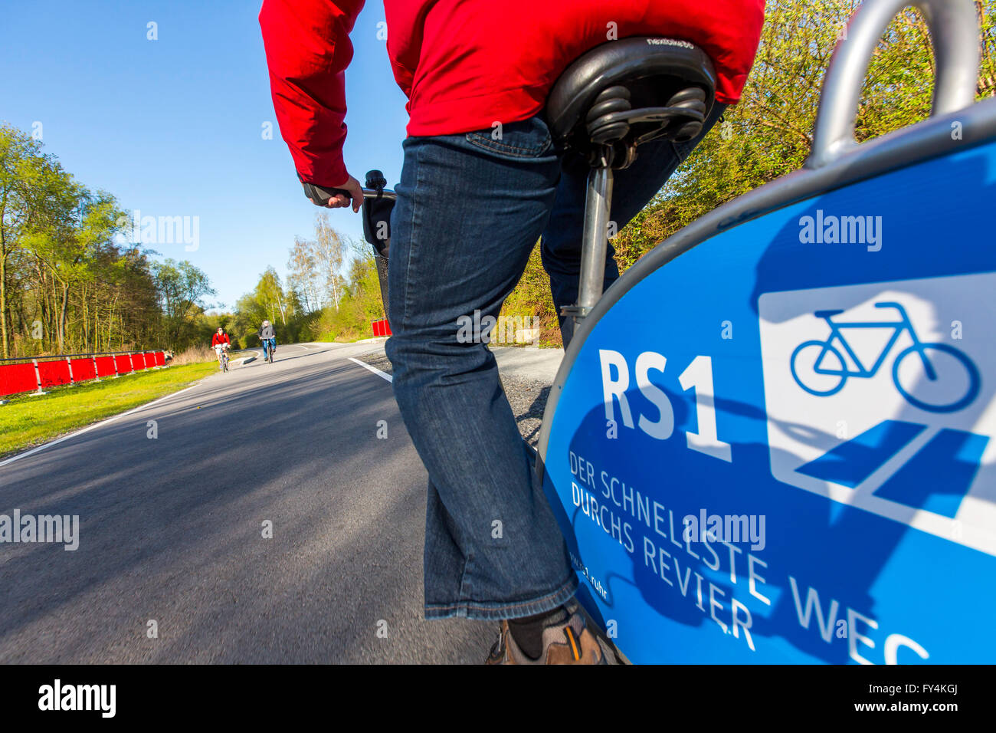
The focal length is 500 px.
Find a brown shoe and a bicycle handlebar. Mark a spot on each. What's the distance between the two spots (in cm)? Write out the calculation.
Brown shoe: pixel (554, 645), depth ≈ 60.7 cm
Bicycle handlebar: pixel (331, 192), depth ≈ 88.1 cm
Offset across the image ≈ 74.1 cm
Depth offset = 88.1 - 60.7 = 27.4 cm
Distance = √(offset across the image² + depth offset²) = √(74.1² + 27.4²) = 79.0 cm
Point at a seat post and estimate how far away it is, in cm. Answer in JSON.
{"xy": [594, 244], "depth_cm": 72.4}
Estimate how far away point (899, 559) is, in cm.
38.8
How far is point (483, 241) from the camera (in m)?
0.612
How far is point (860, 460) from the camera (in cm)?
40.5
